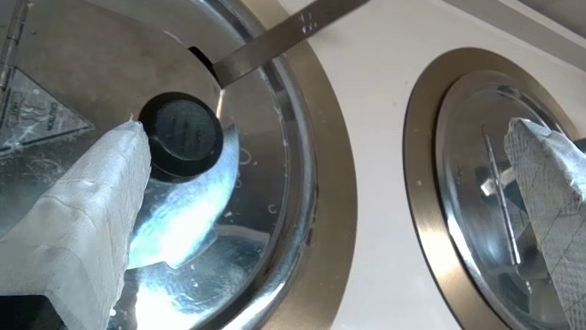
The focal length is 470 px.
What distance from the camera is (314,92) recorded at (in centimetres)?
32.0

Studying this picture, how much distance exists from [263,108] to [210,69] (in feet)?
0.129

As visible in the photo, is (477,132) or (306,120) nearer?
(306,120)

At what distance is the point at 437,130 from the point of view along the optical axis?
0.375 m

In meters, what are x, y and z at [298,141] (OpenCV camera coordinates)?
(0.003, -0.015, 0.294)

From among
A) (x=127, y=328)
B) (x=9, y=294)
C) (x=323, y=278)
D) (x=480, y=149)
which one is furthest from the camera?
(x=480, y=149)

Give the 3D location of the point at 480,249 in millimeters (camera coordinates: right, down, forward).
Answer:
(138, 62, 349)

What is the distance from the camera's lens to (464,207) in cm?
35.5

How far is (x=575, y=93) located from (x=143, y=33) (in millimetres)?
487

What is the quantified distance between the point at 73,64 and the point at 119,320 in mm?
125

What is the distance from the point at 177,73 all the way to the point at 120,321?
0.134 meters

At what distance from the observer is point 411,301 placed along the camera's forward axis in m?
0.311

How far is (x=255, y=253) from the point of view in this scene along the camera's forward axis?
0.250 meters

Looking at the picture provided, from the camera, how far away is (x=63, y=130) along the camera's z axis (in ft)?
0.710

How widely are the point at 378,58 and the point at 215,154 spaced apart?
18.9 centimetres

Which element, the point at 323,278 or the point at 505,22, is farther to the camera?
the point at 505,22

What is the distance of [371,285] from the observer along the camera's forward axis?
0.298 m

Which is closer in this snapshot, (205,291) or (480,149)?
(205,291)

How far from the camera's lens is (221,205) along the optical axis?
249mm

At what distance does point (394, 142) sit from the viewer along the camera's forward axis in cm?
35.5

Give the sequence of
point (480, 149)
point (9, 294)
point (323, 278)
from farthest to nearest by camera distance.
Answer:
point (480, 149) → point (323, 278) → point (9, 294)

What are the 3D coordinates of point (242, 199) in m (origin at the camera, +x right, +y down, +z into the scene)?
(-0.028, 0.019, 0.258)

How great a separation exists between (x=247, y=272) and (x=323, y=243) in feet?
0.184
